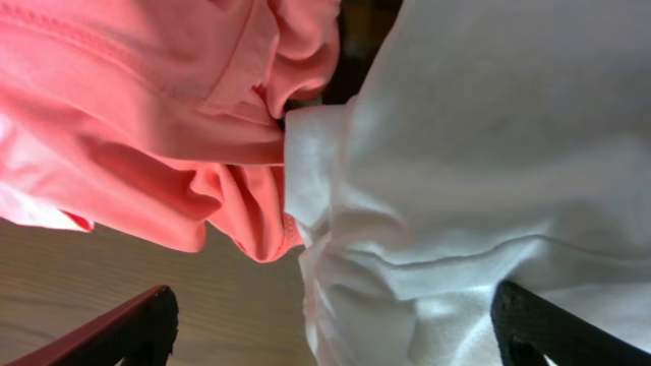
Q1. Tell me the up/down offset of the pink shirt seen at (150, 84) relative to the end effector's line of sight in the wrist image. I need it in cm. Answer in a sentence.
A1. Go 5.9 centimetres up.

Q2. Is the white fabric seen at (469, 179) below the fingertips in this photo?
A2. No.

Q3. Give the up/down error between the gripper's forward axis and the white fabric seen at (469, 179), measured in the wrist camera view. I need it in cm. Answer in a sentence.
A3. Offset is 3.3 centimetres up.

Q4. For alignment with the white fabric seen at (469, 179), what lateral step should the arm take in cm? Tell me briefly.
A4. About 4.0 centimetres to the right, I think.

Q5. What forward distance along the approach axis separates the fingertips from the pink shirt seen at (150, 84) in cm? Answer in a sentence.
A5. It's 0.9 centimetres.

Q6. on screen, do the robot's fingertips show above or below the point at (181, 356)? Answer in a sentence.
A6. The robot's fingertips appear above the point at (181, 356) in the image.

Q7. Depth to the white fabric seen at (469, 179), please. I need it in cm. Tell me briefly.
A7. About 9.0 centimetres.

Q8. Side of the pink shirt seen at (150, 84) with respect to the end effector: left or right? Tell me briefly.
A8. The pink shirt seen at (150, 84)? left.

